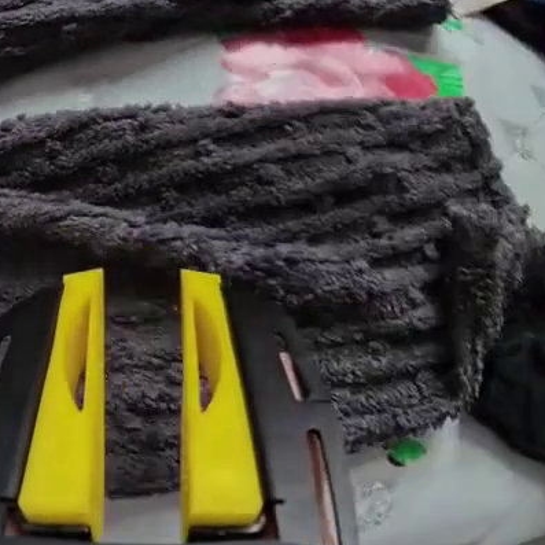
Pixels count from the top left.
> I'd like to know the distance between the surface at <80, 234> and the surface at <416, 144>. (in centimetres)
24.1 cm
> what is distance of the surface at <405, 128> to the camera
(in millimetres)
276 mm
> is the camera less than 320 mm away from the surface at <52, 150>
Yes
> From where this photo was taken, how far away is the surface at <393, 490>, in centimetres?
23.9 cm
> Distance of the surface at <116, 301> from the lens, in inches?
8.3 in
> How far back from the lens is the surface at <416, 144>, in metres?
0.279 m
